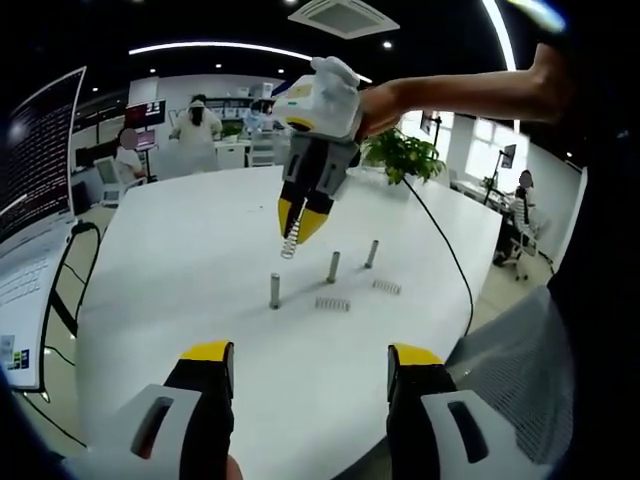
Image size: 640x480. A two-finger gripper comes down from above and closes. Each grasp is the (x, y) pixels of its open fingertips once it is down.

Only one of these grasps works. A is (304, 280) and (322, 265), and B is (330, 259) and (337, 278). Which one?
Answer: B

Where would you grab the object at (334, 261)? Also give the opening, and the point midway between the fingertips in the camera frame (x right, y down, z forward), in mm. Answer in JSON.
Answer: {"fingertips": [[325, 275], [341, 261]], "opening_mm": 51, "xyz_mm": [31, 31, 349]}

